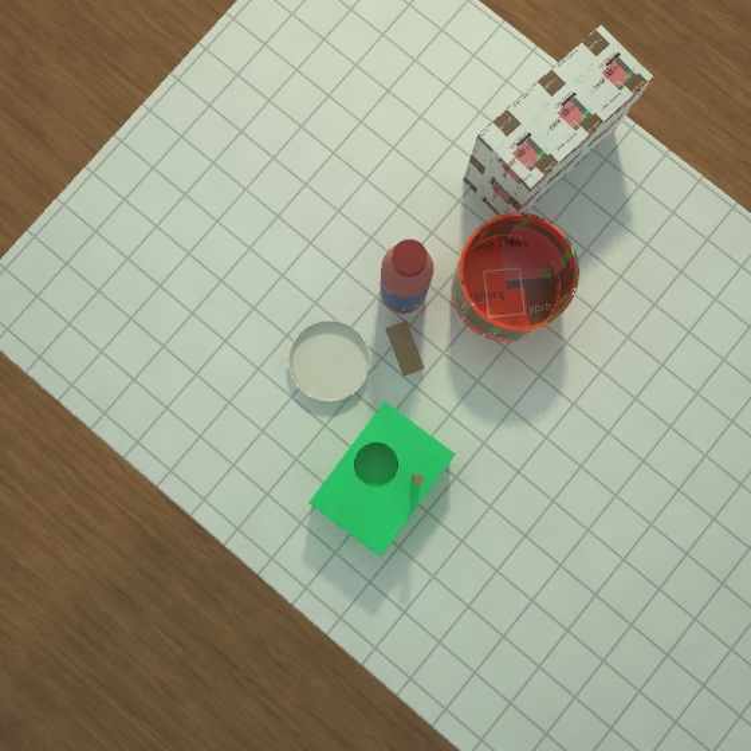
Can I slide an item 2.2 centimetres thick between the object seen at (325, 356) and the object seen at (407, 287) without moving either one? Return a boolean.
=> true
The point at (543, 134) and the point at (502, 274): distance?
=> 15.1 centimetres
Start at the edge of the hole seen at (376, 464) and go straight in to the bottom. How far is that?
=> 3.3 centimetres
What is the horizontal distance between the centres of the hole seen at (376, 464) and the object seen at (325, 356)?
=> 11.4 centimetres
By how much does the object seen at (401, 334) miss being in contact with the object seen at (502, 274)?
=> 5.3 centimetres
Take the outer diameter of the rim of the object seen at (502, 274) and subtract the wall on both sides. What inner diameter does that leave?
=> 10.5 centimetres
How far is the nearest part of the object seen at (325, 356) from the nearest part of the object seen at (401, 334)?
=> 2.4 centimetres
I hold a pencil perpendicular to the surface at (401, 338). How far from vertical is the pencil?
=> 0°
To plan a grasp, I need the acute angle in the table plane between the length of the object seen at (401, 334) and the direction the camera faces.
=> 22°
